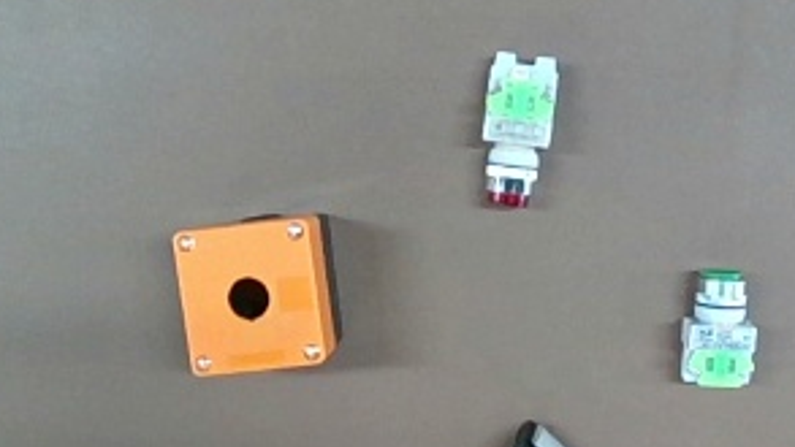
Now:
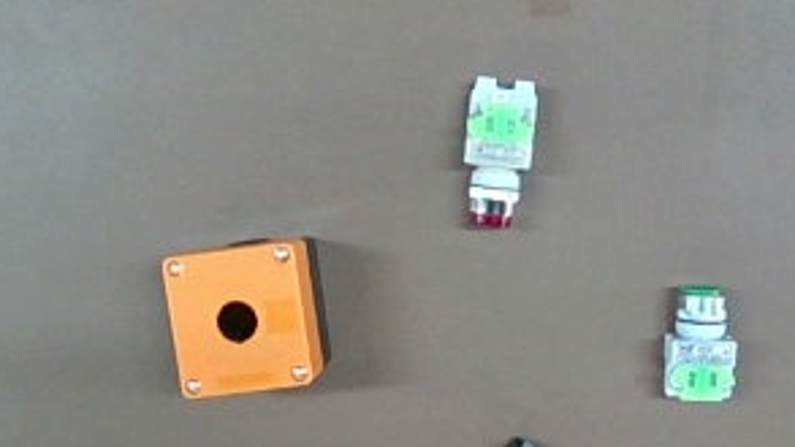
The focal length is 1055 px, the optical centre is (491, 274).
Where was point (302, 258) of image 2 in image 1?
[316, 235]
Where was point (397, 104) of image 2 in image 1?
[414, 79]
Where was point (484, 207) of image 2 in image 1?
[501, 185]
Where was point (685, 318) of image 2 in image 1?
[704, 302]
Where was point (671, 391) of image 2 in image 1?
[688, 376]
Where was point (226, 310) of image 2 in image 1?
[237, 286]
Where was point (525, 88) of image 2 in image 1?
[545, 64]
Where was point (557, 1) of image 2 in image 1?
out of view
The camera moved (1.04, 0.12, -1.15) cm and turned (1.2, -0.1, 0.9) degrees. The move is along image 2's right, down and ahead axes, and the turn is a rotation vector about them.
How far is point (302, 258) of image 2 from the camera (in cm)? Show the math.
Match in image 1: (316, 235)
Lens distortion: small
Corrected for the turn = (316, 235) rotated by (-1.2, 0.1, -0.9) degrees = (318, 260)
Disparity in x = 318 - 302 = 16 px
Pixels from centre = 318 - 491 = -173 px
Depth = (focal length × move right - pixels from centre × move ahead) / disparity = (1055 × 1.04 - (-173) × (-1.15)) / 16 = (1097.2 - 198.95) / 16 = 898.25 / 16 = 56.1 cm
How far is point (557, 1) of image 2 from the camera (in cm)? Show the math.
Match in image 1: out of view, so can't triangulate
Estimated depth ≈ 59.7 cm
